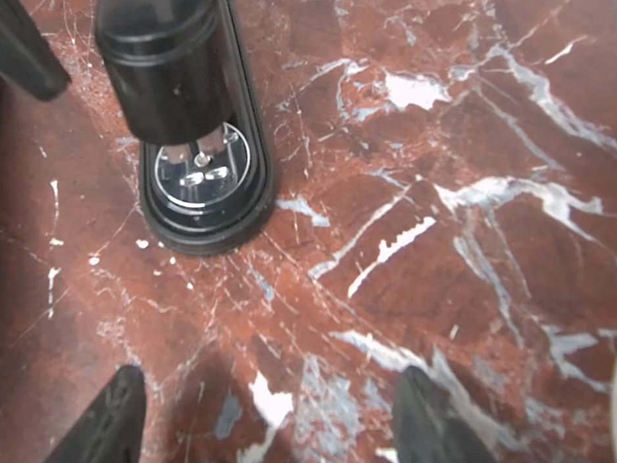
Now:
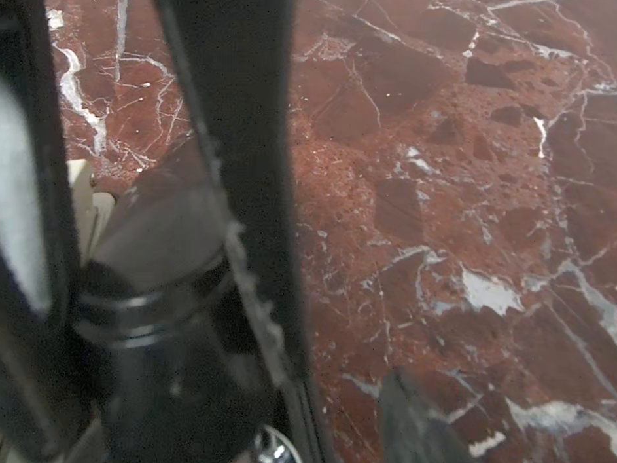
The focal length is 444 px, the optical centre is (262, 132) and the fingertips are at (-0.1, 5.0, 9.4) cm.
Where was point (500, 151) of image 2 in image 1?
out of view
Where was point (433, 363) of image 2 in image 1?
[357, 167]
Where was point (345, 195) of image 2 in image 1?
[256, 25]
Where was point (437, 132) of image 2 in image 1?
out of view
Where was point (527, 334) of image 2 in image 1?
[454, 122]
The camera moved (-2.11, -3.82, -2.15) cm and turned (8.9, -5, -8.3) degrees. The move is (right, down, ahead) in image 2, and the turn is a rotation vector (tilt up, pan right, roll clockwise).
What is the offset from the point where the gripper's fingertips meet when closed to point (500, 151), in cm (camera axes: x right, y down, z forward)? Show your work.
Same point in image 1: out of view, so can't triangulate
Depth by eye: about 21.4 cm
Right of the camera = (x - centre x) * depth / focal length = (500 - 262) * 21.4 / 444 = 11.5 cm
Down from the camera = (y - centre y) * depth / focal length = (151 - 132) * 21.4 / 444 = 0.9 cm
From the fingertips = (right, down, depth) - fingertips = (11.5, 0.9, 21.4) - (-0.1, 5.0, 9.4) = (11.6, -4.1, 12.0) cm
Is that point where the fingertips would close? no
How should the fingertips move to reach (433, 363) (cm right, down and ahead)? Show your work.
Same point in image 1: (357, 167)
Lens distortion: small, but non-square pixels can throw off triangulation
Depth by eye: about 15.2 cm
Right of the camera: about 5.9 cm
Down from the camera: about 7.4 cm
From the fingertips = (right, down, depth) - fingertips = (5.9, 7.4, 15.2) - (-0.1, 5.0, 9.4) = (6.0, 2.4, 5.8) cm
Is that point where the fingertips would close? no
